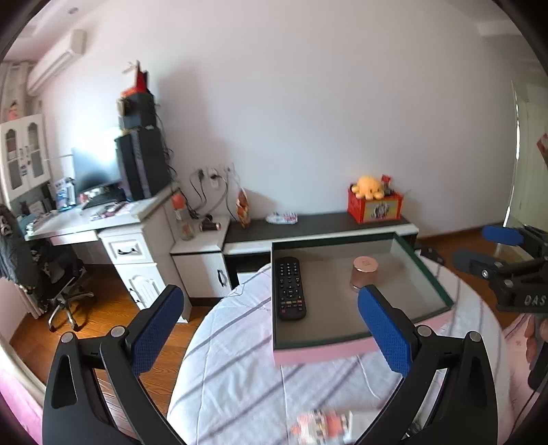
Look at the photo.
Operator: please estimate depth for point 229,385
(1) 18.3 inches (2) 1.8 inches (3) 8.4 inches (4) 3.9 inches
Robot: 3
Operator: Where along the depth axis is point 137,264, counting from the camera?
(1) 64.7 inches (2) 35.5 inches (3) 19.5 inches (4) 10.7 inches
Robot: 2
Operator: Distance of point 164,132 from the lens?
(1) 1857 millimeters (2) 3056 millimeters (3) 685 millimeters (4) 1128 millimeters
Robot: 4
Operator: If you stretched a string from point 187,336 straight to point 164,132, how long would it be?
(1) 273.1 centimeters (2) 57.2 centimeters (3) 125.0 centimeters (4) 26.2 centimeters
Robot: 3
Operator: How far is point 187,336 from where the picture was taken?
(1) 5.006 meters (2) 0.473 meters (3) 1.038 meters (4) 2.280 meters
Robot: 3
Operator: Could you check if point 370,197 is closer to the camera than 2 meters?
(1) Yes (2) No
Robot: 1
